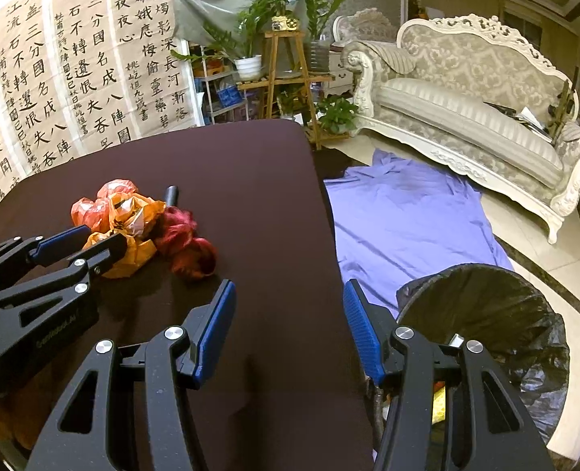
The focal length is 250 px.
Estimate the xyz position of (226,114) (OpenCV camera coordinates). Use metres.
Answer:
(-0.426, -0.804, 1.482)

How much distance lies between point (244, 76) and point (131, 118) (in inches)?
24.96

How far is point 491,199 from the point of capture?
1.119 metres

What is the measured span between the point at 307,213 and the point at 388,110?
1.499m

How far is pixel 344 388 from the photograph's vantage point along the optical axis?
111 mm

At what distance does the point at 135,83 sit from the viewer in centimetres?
79.8

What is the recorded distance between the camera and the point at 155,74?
845mm

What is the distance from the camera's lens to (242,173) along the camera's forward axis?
250mm

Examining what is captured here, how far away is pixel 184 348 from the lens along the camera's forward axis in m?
0.072

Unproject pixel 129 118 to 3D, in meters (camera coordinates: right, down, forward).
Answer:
(-0.744, -0.530, 0.873)

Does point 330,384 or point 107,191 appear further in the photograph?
point 107,191

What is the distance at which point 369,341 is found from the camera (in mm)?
79

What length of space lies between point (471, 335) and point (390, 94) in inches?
56.29

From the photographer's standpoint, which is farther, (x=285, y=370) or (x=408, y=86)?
(x=408, y=86)

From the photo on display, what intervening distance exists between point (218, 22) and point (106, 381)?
1.442 meters

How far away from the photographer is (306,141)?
0.977 ft

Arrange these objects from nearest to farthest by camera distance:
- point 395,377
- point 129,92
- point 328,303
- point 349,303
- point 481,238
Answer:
point 395,377 < point 349,303 < point 328,303 < point 129,92 < point 481,238

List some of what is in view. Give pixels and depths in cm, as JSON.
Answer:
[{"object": "purple sheet", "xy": [402, 221], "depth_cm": 103.8}, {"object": "ornate white sofa", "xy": [470, 97], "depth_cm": 108.6}, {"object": "black trash bag", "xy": [491, 318], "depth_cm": 24.4}]
